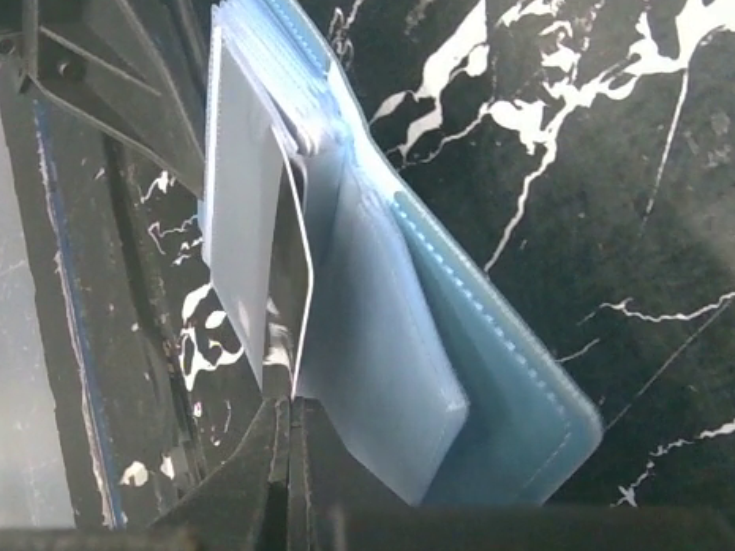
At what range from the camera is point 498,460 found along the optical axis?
0.12m

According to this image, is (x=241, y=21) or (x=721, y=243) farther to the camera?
(x=241, y=21)

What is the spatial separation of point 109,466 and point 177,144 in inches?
8.44

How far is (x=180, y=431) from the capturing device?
1.018 ft

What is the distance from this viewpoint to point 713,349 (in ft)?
0.50

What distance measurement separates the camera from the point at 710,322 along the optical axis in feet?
0.50

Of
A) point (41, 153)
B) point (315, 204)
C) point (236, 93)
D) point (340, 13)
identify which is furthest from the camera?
point (41, 153)

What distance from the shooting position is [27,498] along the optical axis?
445 millimetres

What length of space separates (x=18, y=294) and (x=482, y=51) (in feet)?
1.29

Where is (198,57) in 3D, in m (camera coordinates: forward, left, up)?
(0.219, 0.054, 0.069)

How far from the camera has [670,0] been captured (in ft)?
0.53

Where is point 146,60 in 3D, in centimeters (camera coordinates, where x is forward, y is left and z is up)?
(21.9, 7.1, 6.9)

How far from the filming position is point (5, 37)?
229mm

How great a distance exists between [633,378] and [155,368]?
0.24m

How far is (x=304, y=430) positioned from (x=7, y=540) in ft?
0.29

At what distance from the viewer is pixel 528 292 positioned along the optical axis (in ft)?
0.60

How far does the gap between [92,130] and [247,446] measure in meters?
0.33

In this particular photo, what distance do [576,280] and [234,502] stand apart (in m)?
0.12

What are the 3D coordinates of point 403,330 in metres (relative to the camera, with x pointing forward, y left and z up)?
(0.126, -0.006, -0.010)

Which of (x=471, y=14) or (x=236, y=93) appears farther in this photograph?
(x=471, y=14)

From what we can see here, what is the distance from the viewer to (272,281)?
167mm

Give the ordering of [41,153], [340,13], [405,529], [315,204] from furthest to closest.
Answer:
[41,153]
[340,13]
[315,204]
[405,529]

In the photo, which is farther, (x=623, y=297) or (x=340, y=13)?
(x=340, y=13)
